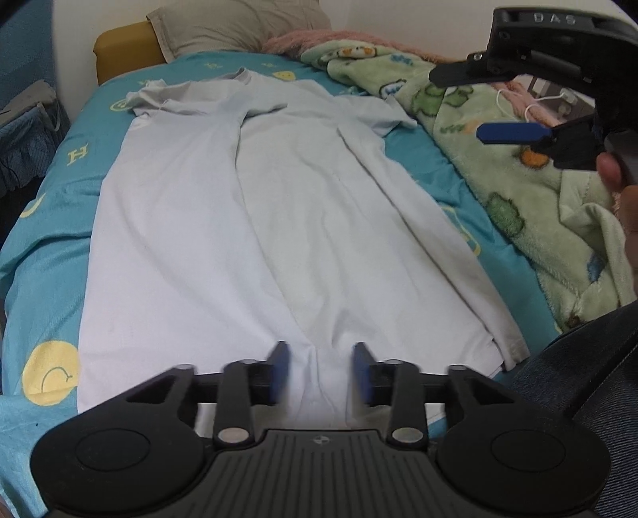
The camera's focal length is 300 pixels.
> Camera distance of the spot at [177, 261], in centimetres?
The spot at [177, 261] sits about 20.3 cm away.
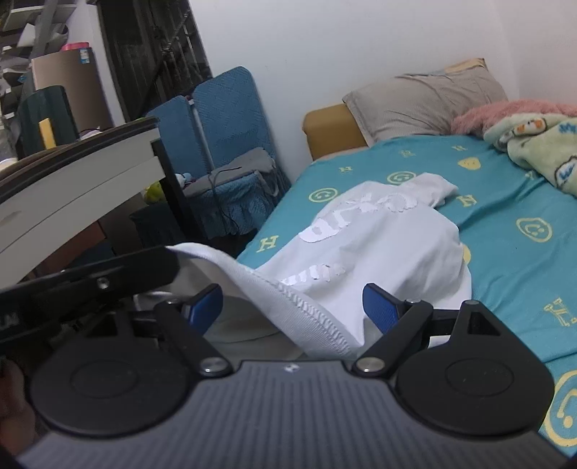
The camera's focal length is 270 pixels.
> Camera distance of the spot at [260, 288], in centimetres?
The spot at [260, 288] sits about 11.4 cm away.
